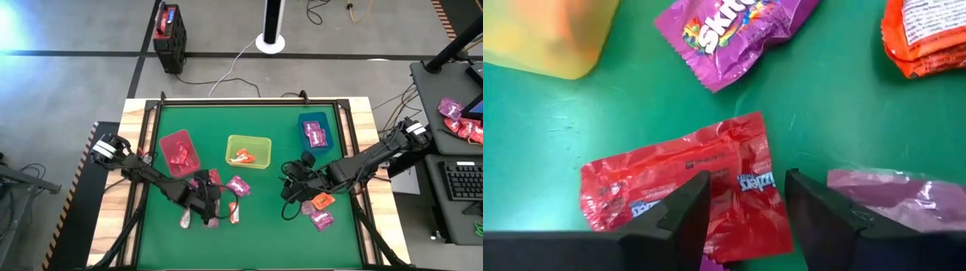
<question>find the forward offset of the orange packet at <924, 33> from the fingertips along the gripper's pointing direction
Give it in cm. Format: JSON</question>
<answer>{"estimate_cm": 0.6}</answer>
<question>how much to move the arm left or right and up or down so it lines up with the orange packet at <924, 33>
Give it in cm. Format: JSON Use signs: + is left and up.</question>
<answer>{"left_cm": -6.7, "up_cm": 6.1}</answer>
